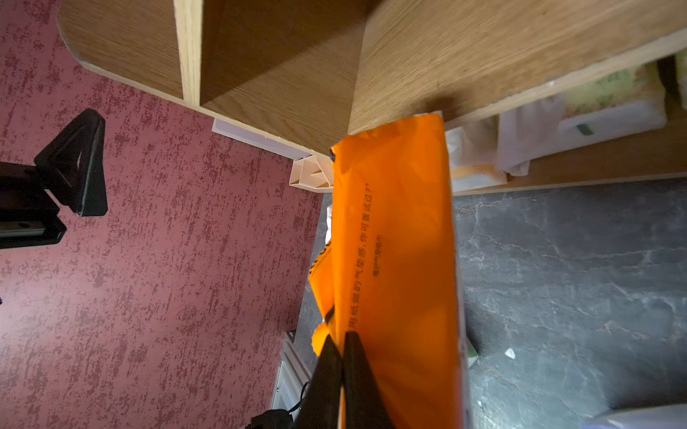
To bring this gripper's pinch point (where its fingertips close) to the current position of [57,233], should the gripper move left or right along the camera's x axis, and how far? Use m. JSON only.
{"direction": "left", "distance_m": 0.229}

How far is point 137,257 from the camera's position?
0.546 meters

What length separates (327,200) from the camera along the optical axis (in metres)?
0.669

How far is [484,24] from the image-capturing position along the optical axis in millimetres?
146

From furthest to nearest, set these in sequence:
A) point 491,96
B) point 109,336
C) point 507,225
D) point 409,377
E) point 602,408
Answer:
point 109,336 → point 507,225 → point 602,408 → point 491,96 → point 409,377

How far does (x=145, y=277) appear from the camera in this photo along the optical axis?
1.821 feet

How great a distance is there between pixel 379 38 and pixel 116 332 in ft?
2.419

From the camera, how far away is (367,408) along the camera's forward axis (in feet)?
0.202

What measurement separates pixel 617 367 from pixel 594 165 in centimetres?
15.0

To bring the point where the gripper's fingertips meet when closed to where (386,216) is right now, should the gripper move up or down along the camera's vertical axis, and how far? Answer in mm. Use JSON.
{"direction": "up", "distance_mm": 48}

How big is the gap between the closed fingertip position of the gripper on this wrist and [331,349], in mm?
14

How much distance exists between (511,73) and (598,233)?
0.588 feet

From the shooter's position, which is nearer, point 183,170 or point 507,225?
point 507,225

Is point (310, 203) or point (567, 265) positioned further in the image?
point (310, 203)

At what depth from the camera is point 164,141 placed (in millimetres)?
566

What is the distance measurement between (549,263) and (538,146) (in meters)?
0.119

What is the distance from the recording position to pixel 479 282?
283 millimetres

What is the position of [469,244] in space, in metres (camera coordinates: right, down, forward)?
(0.165, 0.041, 0.303)

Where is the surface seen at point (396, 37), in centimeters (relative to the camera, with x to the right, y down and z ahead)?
(5.4, -15.1, 22.5)

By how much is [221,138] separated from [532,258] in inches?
26.36

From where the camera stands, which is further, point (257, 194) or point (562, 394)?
point (257, 194)

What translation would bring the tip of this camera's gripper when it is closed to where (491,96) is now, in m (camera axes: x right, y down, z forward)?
(0.084, -0.109, 0.038)

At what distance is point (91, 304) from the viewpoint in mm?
510

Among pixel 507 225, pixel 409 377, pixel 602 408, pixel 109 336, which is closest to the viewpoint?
pixel 409 377

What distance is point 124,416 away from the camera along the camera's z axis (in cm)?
54.6

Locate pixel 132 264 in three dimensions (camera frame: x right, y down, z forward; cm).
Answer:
(-46.6, 11.4, 54.2)

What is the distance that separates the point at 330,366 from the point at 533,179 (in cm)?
26.8
